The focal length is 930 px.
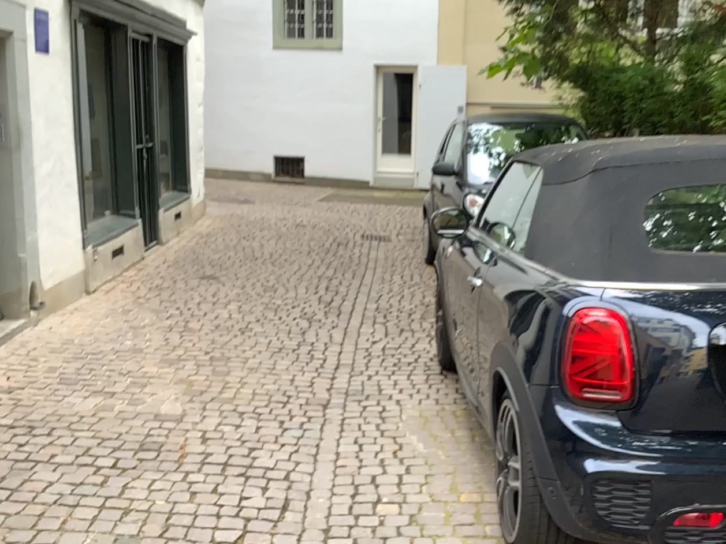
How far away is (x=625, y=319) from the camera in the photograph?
8.76 feet

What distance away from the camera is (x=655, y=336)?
8.67 feet

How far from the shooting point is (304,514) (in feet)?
11.3

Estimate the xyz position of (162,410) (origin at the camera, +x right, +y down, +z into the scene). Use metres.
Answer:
(-0.98, 0.68, 4.54)

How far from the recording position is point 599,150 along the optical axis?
10.3 ft

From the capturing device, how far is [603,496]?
2.66 metres

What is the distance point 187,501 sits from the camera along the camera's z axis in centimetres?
350

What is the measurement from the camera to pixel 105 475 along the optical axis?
12.1 feet

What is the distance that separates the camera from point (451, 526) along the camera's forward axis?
11.0ft

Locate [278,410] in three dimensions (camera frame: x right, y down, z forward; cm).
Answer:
(-42, 69, 463)

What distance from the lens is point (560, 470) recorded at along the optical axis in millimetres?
2793

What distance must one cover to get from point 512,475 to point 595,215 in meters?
0.95

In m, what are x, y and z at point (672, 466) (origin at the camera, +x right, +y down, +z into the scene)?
(0.88, 0.55, 2.59)
